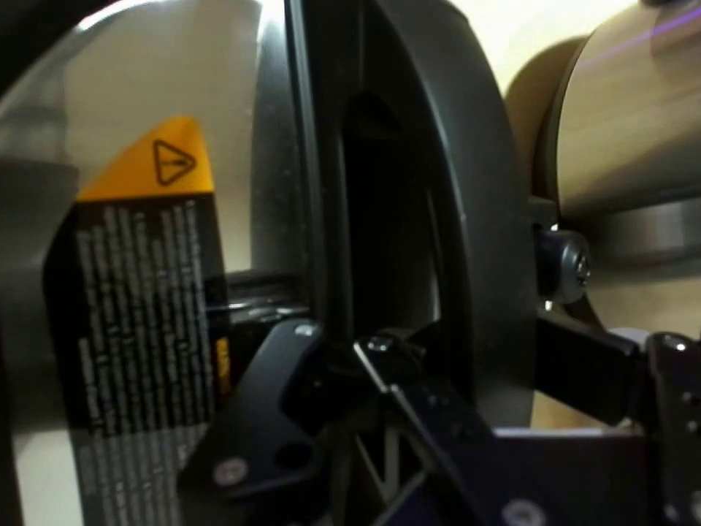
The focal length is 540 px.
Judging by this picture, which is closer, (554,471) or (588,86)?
(554,471)

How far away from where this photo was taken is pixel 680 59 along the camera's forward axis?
24.1cm

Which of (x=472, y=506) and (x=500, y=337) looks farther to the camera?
(x=500, y=337)

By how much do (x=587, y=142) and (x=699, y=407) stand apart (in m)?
0.226

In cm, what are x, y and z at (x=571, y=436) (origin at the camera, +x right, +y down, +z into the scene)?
(4.0, 3.2, 9.4)

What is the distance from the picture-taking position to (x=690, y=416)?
3.39 inches

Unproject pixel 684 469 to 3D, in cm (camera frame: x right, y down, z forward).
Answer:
(4.8, 3.0, 7.3)

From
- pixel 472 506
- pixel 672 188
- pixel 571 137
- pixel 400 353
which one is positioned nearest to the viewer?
pixel 472 506

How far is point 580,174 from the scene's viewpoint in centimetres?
28.8

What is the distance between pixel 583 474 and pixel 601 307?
0.232m

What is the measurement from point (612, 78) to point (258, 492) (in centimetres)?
27.8

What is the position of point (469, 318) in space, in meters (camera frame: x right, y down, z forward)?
(0.027, 0.013, 0.121)

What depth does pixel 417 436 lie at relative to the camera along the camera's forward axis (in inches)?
3.65

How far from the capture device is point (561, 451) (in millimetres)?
90

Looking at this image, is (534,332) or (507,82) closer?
(534,332)

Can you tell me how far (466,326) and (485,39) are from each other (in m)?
0.274

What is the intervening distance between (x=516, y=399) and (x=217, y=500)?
0.053 meters

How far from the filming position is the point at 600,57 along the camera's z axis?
0.286 metres

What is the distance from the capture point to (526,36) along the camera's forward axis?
35.1 centimetres

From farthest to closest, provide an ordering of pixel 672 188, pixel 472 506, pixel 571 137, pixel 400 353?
pixel 571 137, pixel 672 188, pixel 400 353, pixel 472 506

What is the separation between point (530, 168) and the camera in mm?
342

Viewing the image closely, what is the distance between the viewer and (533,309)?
0.428 ft

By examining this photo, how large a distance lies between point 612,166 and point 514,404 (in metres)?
0.221
